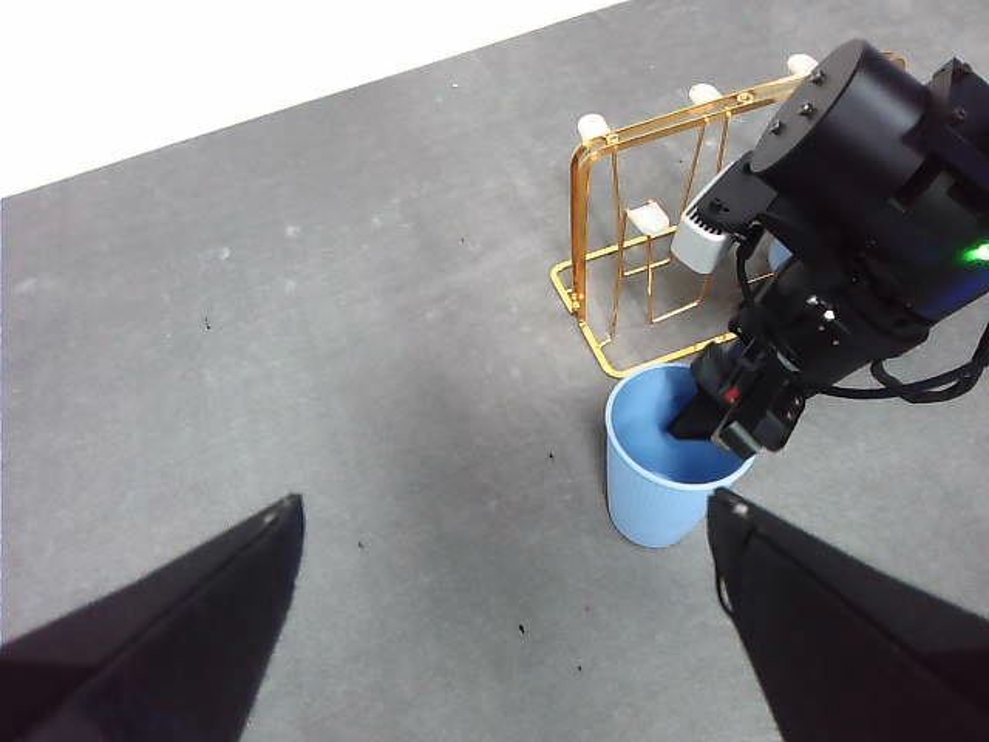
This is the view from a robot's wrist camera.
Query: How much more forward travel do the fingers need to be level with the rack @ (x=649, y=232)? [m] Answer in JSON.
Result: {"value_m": 0.328}
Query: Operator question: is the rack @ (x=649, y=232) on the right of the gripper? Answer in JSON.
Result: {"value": true}
